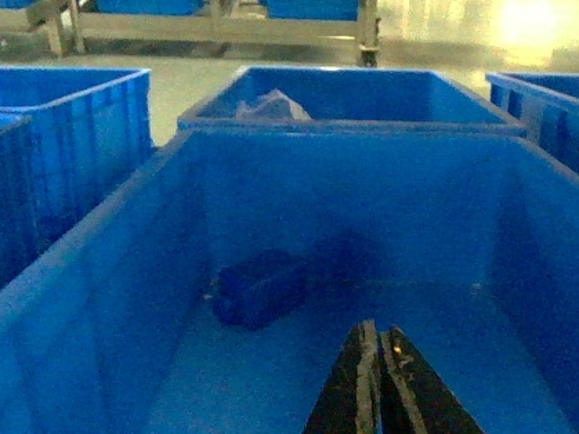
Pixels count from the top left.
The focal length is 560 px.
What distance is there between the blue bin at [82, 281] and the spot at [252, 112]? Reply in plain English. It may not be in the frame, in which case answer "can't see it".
That's roughly 55.7 centimeters.
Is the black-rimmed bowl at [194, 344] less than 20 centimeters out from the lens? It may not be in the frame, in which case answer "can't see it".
can't see it
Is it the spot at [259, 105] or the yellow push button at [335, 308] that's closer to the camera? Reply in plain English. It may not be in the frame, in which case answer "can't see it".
can't see it
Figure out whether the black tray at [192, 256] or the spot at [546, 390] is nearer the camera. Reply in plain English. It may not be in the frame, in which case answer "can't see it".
can't see it
